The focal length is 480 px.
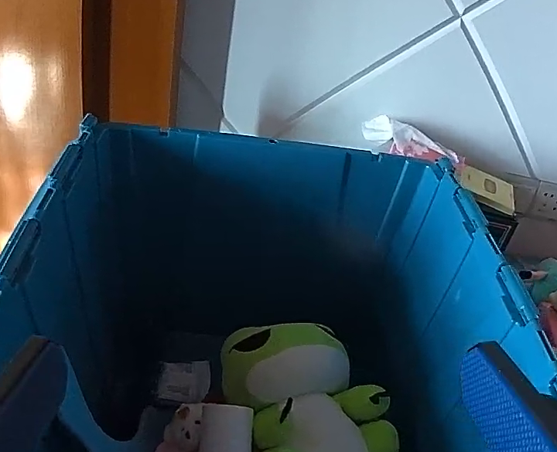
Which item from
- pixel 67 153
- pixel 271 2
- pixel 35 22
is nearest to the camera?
pixel 67 153

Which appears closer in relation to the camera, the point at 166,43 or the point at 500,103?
the point at 166,43

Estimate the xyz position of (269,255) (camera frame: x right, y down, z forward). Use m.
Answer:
(-0.010, 0.035, 0.560)

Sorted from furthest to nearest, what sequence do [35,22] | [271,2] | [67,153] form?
[271,2] > [35,22] > [67,153]

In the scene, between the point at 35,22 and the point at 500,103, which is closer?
the point at 35,22

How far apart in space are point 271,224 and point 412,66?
37.3 cm

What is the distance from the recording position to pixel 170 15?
0.567m

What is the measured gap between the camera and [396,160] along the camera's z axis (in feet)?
1.664

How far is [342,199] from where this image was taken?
0.527 metres

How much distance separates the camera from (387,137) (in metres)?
0.693

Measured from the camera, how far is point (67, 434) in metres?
0.313

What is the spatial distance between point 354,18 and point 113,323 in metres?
0.540

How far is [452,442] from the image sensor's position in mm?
373

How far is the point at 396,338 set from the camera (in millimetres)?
519

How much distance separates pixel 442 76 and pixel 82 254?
60.1cm

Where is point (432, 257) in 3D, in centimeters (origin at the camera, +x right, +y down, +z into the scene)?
(15.8, 3.3, 47.3)

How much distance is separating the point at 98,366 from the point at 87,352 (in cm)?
4.3

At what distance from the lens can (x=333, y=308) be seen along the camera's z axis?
611 mm

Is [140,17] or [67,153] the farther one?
[140,17]

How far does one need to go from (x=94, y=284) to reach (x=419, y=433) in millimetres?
351

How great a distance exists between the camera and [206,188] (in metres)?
0.509

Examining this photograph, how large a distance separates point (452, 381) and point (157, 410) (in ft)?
1.004

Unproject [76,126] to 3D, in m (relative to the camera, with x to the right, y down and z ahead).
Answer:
(-0.282, -0.139, 0.616)
